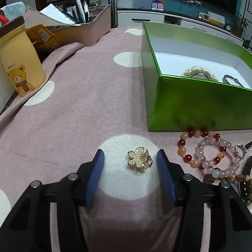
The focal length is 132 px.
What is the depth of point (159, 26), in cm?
21.1
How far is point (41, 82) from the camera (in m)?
0.196
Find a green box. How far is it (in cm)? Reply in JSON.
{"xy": [211, 102], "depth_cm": 10.4}
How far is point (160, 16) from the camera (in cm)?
127.4
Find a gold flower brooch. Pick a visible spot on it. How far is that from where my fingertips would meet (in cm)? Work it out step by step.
Where the fingertips would meet: pixel (129, 152), depth ≈ 13.1 cm
Gold flower brooch: pixel (139, 159), depth ≈ 11.7 cm
Forward = object depth - fingertip depth = 11.7 - 13.1 = -1.4 cm
Right of the fingertips ≈ 0.9 cm
Down from the fingertips ≈ 0.3 cm
Straight-line distance = sqrt(forward^2 + right^2 + down^2) = sqrt((-1.4)^2 + 0.9^2 + 0.3^2) = 1.7 cm
